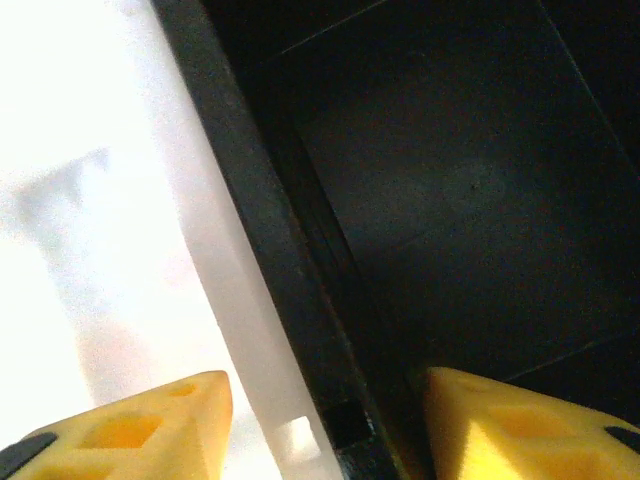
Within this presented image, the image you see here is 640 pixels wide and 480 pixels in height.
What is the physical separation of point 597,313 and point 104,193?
19.0 cm

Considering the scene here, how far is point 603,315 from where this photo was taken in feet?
0.42

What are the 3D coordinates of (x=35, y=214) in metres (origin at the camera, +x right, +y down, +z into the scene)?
(-0.124, -0.011, 0.167)

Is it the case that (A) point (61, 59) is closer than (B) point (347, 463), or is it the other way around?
(B) point (347, 463)

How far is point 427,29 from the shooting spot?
0.475 feet

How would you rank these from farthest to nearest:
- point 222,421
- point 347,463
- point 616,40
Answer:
point 616,40 > point 222,421 > point 347,463

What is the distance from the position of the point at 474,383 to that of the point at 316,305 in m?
0.04

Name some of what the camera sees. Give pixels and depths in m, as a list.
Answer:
- white tray [90, 221]: 0.160 m
- black tray [451, 181]: 0.140 m

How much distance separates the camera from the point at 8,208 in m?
0.17

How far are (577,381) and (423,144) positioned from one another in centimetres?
9.5

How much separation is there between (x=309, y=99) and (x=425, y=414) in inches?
4.58

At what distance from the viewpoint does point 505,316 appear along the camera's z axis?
13.4 centimetres

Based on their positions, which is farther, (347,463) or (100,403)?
(100,403)

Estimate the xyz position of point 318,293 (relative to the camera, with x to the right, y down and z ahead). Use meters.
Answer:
(-0.001, 0.009, 0.065)

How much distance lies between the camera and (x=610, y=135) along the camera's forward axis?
133 mm

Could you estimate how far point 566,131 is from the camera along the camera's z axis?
13.5 centimetres

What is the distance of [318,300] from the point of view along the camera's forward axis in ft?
0.21

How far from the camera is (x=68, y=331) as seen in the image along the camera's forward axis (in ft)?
0.52
